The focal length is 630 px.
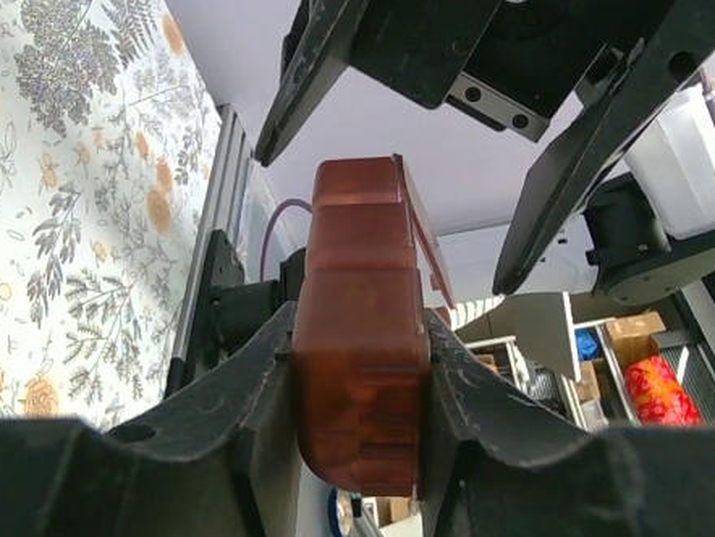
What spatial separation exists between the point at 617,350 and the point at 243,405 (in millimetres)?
4618

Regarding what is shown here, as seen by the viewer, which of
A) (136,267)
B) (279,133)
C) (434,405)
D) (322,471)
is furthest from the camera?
(136,267)

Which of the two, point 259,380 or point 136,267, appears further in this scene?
point 136,267

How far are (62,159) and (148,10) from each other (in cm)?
25.0

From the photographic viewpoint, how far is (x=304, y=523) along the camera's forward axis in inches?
28.95

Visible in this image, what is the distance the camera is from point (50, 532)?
34mm

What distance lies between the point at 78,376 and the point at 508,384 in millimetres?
347

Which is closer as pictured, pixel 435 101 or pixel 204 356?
pixel 435 101

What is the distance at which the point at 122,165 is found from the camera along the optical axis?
1.587 feet

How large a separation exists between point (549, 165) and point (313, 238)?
9.1 cm

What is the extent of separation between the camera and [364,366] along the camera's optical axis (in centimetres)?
10.4

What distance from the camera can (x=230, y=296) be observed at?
22.75 inches

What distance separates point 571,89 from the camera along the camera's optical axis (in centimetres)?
22.1

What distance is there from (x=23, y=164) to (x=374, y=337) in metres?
0.338

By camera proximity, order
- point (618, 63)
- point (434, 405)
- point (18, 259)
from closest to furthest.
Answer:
point (434, 405), point (618, 63), point (18, 259)

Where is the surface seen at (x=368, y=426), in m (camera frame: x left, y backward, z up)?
(-0.002, -0.110, -0.027)

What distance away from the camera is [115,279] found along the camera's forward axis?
44.6 centimetres

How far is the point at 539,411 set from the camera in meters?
0.085

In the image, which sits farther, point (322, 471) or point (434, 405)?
point (322, 471)

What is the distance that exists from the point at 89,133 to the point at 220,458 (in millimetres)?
438

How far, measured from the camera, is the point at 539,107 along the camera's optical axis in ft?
0.738

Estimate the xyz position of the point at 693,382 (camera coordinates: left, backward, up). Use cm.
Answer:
(-224.3, -419.5, -76.1)

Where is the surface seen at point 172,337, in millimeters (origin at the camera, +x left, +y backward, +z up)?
(149, -512, -55)
